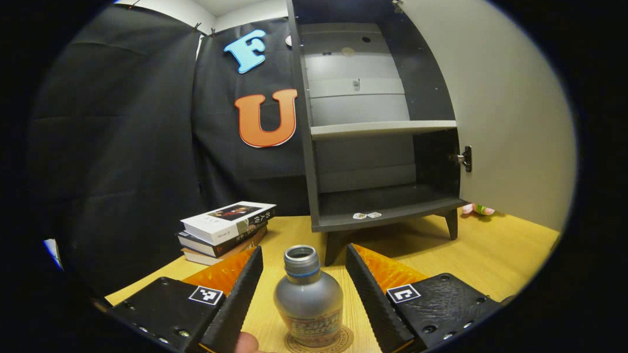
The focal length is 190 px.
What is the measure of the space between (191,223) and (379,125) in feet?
1.57

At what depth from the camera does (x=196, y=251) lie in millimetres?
367

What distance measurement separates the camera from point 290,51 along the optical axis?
699 millimetres

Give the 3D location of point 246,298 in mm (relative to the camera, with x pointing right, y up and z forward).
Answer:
(-41, -89, 88)

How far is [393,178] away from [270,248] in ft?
1.45

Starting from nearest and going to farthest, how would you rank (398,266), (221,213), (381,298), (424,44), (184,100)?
(381,298) → (398,266) → (424,44) → (221,213) → (184,100)

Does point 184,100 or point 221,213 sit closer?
point 221,213

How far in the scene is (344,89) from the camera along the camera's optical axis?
0.52 m

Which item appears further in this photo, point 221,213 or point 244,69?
point 244,69

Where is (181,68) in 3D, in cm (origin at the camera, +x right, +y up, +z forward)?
(-66.3, 60.9, 60.1)

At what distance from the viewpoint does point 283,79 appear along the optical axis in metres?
0.71

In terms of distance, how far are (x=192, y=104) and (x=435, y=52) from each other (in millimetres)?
1010

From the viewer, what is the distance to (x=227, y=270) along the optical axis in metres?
0.10

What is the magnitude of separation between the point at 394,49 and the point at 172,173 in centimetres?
101.7

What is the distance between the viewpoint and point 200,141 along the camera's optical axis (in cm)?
74.6

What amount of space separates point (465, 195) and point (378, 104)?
0.40 metres

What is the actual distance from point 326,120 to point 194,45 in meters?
0.97

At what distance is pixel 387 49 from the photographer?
0.49 meters

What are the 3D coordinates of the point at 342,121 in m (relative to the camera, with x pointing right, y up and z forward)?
(0.087, 0.185, 0.532)

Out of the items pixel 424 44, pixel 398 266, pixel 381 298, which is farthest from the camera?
pixel 424 44

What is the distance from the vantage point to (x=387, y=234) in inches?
18.45

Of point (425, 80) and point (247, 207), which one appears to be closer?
point (425, 80)

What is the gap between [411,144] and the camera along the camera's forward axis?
1.718 ft
